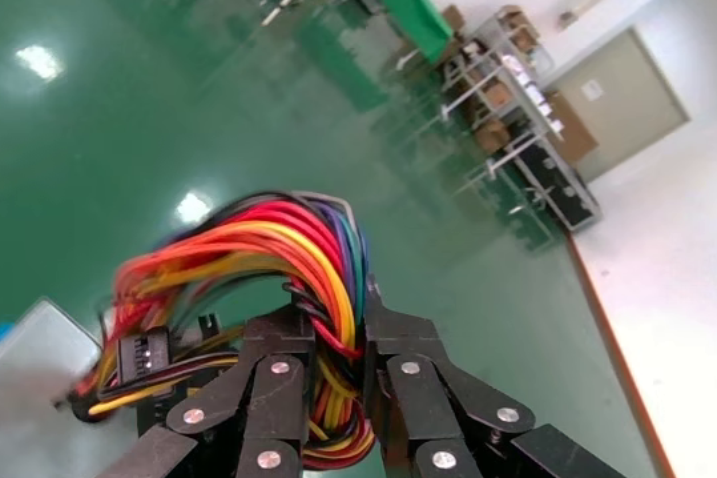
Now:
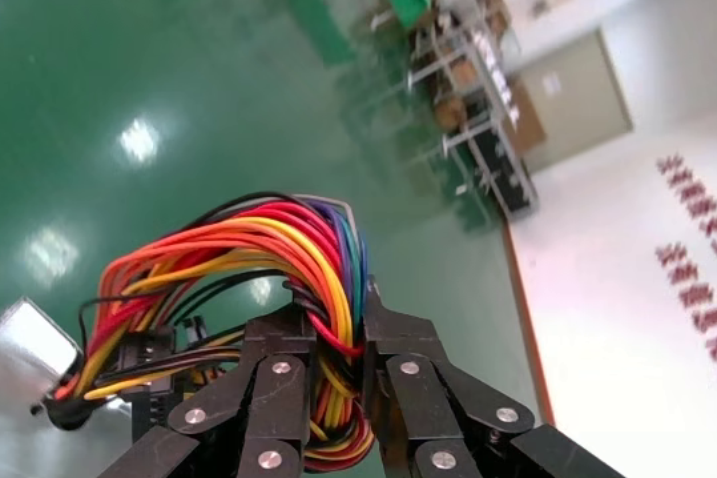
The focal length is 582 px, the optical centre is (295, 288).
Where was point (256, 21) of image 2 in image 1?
[284, 83]
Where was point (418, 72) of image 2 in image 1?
[452, 102]
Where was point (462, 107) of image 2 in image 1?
[502, 128]
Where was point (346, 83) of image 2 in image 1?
[382, 124]
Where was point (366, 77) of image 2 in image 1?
[401, 116]
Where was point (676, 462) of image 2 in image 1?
out of view
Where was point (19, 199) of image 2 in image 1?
[81, 280]
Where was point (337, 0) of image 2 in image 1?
[361, 49]
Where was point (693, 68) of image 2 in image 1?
out of view
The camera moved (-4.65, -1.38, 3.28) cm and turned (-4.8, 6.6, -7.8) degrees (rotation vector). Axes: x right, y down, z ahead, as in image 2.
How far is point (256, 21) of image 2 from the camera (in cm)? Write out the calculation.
In image 1: (284, 83)
Lens distortion: small
With the camera's turn undone = (284, 83) rotated by (4.8, -6.6, 7.8) degrees = (248, 21)
Shift in x = 248 - 256 = -8 px, too small to triangulate
Estimated depth ≈ 310.3 cm
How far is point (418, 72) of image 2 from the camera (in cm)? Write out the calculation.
In image 1: (452, 102)
Lens distortion: small
With the camera's turn undone = (452, 102) rotated by (4.8, -6.6, 7.8) degrees = (412, 71)
Shift in x = 412 - 418 = -6 px, too small to triangulate
Estimated depth ≈ 595.6 cm
